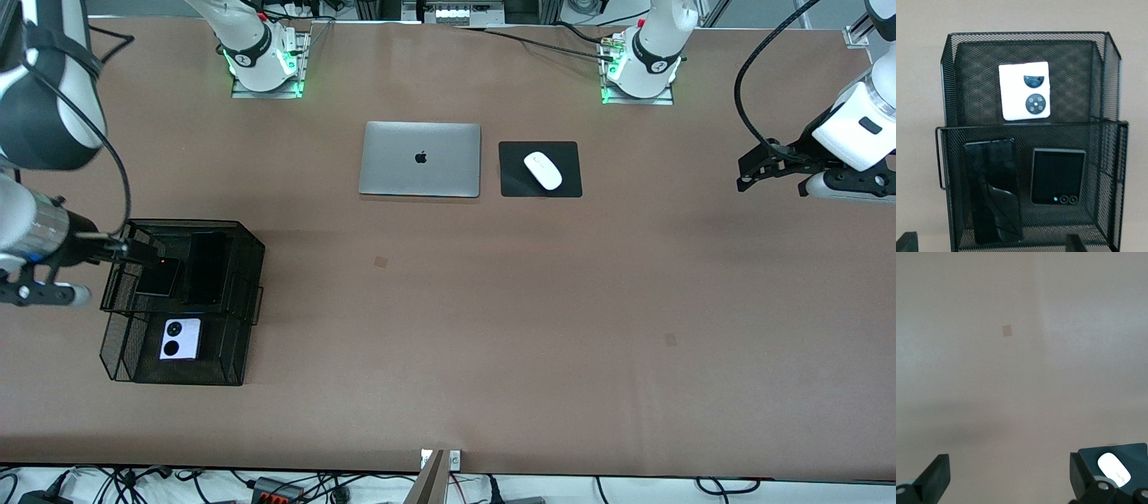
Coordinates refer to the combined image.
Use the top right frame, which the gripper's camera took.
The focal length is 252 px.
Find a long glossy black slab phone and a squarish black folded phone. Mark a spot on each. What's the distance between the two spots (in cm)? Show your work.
Long glossy black slab phone: pixel (993, 190), depth ≈ 36.0 cm
Squarish black folded phone: pixel (1058, 176), depth ≈ 35.7 cm
Difference across the image ≈ 9.4 cm
Depth difference = 36.0 − 35.7 = 0.3 cm
Total distance = √(difference across the image² + depth difference²) = √(9.4² + 0.3²) = 9.4 cm
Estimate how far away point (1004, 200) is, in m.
0.364
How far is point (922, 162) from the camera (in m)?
0.488
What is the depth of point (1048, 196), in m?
0.362
